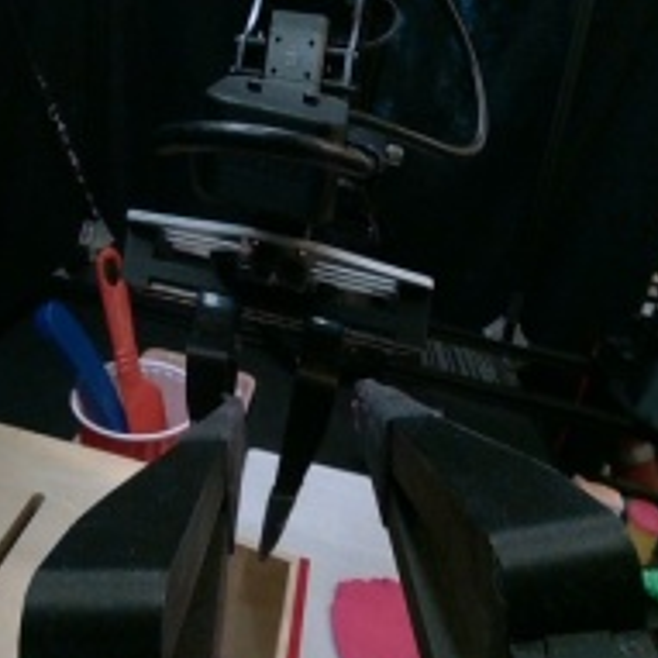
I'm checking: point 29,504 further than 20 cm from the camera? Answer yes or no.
yes

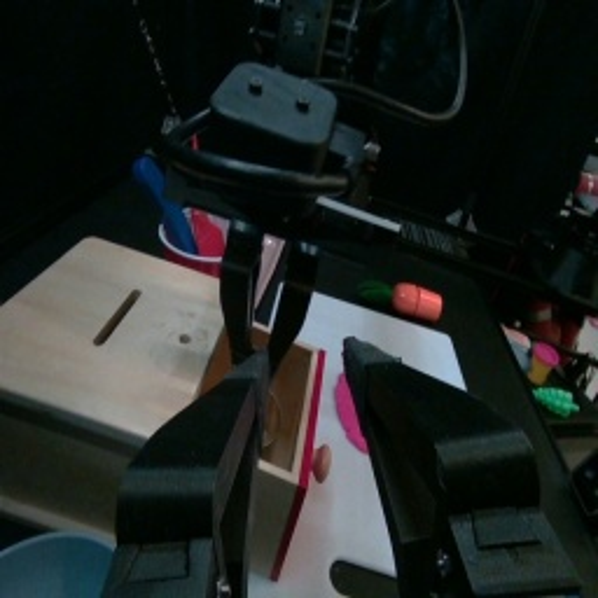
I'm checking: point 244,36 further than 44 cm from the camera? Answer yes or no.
yes

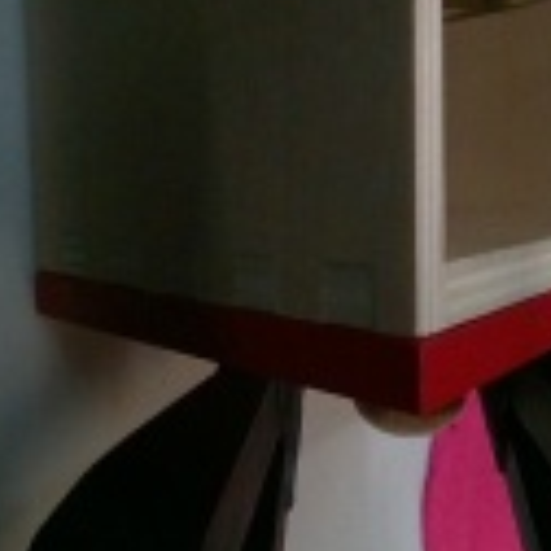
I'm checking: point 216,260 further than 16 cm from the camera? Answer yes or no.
no

